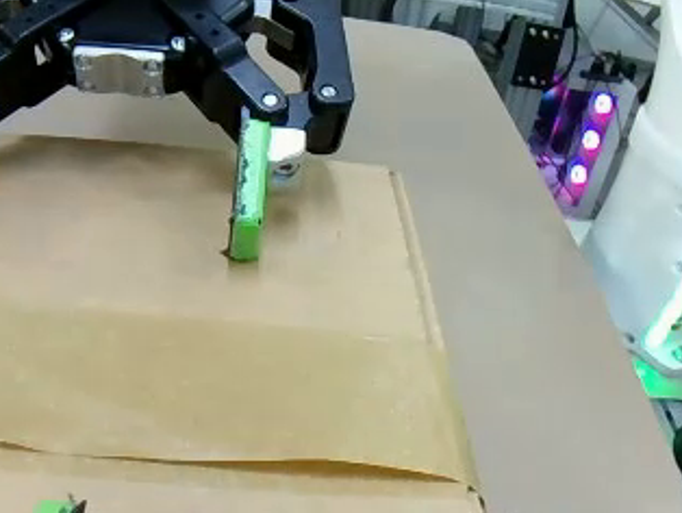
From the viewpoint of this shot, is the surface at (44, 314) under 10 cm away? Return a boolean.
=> False
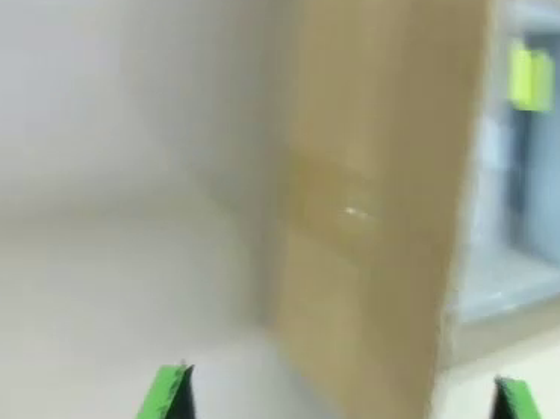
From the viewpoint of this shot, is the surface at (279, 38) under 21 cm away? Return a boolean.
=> False
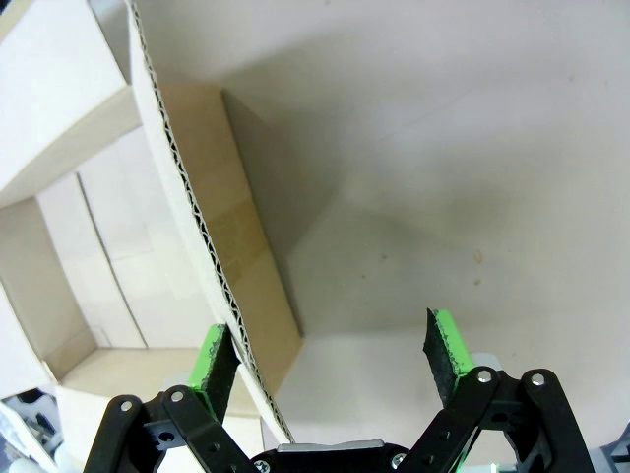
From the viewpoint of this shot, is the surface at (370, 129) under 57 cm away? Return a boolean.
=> True
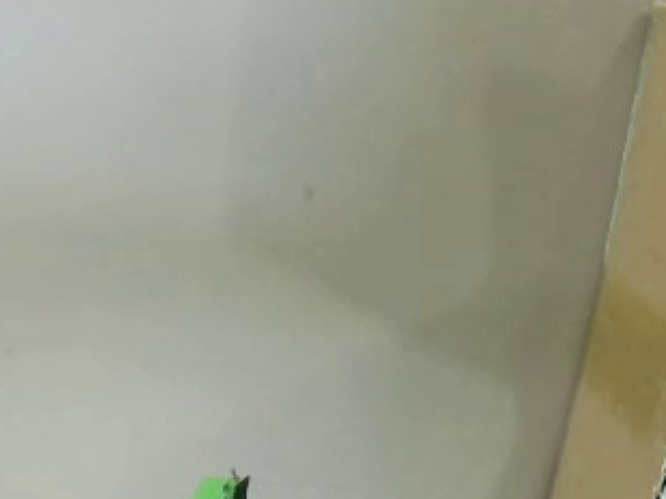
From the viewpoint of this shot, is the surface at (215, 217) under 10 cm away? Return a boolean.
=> False
